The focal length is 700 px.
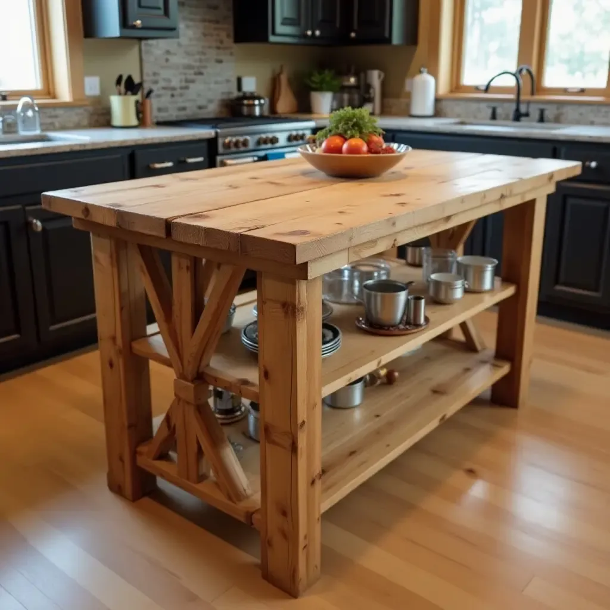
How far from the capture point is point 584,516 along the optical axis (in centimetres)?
200

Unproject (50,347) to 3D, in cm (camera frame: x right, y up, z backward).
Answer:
(-109, -18, -303)

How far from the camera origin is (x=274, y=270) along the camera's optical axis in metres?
1.49

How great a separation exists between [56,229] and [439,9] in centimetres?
270

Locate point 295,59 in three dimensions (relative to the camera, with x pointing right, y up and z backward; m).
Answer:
(-0.06, 1.62, -4.66)

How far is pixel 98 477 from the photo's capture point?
2.20m

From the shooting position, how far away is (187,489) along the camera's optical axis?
6.34 ft

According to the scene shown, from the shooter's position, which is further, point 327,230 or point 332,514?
point 332,514

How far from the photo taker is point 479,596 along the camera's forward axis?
169 cm

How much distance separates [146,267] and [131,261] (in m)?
0.07

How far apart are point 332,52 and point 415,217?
3.47 metres

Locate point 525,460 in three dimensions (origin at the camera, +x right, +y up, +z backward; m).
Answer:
(0.72, -0.51, -2.29)

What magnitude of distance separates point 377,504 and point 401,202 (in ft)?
2.92

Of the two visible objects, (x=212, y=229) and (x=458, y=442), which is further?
(x=458, y=442)

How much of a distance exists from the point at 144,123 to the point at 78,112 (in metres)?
0.33

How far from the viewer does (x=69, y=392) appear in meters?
2.79

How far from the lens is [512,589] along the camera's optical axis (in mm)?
1708

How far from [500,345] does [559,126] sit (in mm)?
1790

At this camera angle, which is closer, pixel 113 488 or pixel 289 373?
pixel 289 373

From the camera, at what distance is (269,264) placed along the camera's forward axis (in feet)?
4.90

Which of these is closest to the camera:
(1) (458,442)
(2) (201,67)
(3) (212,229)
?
(3) (212,229)

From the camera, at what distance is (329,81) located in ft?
14.9

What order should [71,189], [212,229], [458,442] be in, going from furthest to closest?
1. [458,442]
2. [71,189]
3. [212,229]
